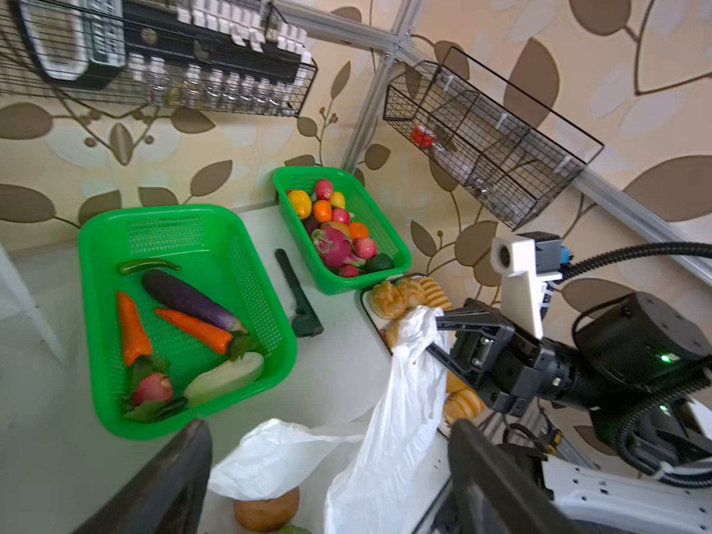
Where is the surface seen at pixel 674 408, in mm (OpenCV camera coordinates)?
(282, 118, 290)

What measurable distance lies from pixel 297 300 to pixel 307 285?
59 millimetres

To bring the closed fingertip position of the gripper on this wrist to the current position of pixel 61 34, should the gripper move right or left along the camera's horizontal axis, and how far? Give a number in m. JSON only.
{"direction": "left", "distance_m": 0.273}

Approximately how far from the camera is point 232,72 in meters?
0.384

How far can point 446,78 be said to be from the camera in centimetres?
66.9

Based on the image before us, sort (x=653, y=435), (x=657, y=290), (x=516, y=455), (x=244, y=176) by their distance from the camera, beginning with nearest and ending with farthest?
(x=653, y=435) < (x=516, y=455) < (x=657, y=290) < (x=244, y=176)

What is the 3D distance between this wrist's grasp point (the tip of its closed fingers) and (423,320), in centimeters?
17.9

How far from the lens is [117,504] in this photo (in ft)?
0.190

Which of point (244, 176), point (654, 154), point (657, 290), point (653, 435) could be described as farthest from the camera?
point (244, 176)

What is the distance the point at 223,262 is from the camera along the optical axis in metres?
0.617

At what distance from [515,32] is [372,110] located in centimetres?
35.5

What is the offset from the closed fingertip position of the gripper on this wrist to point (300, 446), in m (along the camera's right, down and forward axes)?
(-0.045, 0.107, 0.183)

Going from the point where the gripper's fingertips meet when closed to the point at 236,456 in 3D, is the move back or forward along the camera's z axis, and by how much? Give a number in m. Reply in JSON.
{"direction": "forward", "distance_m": 0.154}

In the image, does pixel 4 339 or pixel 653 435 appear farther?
pixel 4 339

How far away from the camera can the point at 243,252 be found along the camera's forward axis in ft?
1.867

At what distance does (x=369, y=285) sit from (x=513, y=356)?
475 mm

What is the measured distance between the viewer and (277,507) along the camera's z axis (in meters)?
0.377

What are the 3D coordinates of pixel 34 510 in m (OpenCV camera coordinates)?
(-0.374, 0.265, 0.316)

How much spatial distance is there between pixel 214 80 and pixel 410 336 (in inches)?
15.22

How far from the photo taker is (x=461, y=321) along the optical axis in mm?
277

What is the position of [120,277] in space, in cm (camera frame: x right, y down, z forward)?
(-42.9, 1.7, 50.7)

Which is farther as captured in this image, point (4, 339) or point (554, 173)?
point (554, 173)

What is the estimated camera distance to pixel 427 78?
2.294 feet

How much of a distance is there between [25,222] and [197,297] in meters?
0.316

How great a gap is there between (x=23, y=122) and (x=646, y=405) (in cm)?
78.8

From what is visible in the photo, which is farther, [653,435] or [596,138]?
[596,138]

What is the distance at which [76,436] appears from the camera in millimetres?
366
